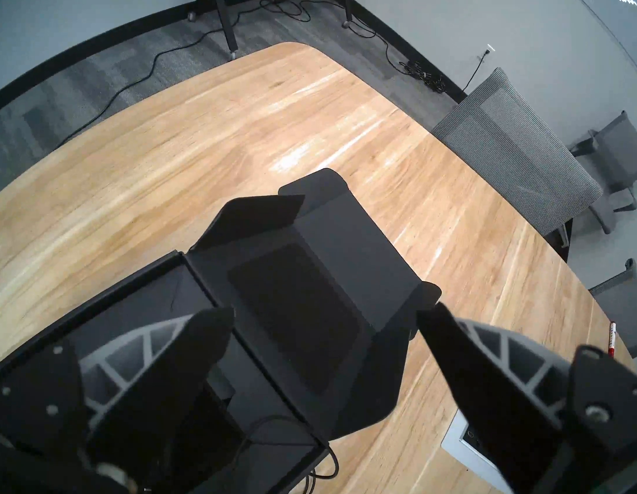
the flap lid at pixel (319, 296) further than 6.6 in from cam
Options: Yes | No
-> Yes
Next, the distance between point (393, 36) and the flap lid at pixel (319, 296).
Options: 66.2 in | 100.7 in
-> 100.7 in
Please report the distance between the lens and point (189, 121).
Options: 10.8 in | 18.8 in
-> 18.8 in
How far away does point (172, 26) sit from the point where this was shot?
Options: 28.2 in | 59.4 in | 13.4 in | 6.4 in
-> 59.4 in
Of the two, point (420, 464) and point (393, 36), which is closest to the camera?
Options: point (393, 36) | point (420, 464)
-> point (420, 464)
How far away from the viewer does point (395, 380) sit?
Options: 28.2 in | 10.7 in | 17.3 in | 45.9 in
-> 10.7 in
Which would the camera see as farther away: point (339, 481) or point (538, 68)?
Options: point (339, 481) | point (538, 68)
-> point (538, 68)
